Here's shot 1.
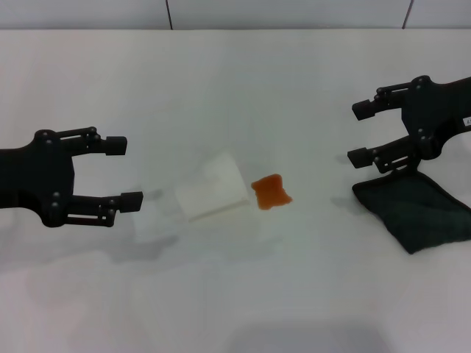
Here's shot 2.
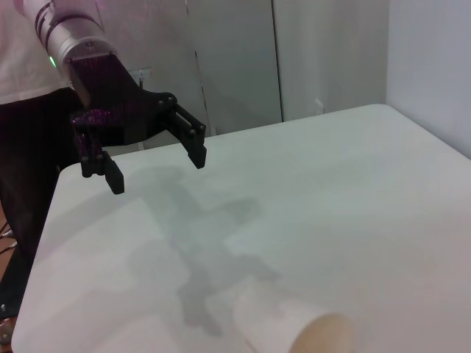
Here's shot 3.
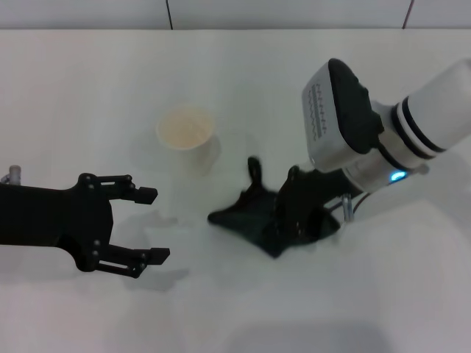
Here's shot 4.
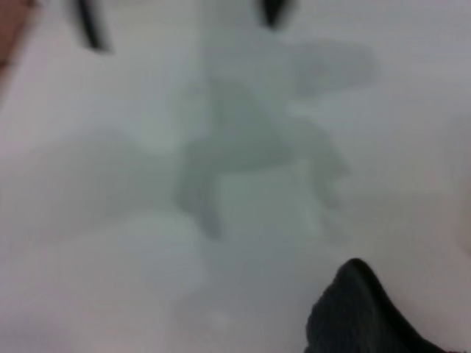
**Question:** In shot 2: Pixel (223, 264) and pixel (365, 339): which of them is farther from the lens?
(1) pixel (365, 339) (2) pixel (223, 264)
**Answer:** (2)

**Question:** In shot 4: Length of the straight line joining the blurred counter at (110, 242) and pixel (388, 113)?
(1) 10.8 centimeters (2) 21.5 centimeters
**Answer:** (2)

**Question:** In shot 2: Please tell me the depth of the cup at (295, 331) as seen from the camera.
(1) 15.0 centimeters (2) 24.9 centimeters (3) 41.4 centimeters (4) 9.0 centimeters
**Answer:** (3)

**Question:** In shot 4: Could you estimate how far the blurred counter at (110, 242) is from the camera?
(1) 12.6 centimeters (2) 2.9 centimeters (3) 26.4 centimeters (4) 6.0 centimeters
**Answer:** (3)

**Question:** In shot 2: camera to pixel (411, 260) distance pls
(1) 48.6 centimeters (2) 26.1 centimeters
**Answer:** (1)

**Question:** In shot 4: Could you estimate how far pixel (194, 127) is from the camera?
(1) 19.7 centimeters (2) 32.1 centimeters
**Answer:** (2)

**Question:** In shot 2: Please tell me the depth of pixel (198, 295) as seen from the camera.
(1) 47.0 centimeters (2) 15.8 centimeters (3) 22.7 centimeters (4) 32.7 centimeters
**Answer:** (1)

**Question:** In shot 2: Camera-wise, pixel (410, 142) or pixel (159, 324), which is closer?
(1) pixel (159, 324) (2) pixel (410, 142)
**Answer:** (1)

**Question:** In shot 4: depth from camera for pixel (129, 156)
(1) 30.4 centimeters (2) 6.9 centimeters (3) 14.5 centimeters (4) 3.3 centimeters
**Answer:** (1)

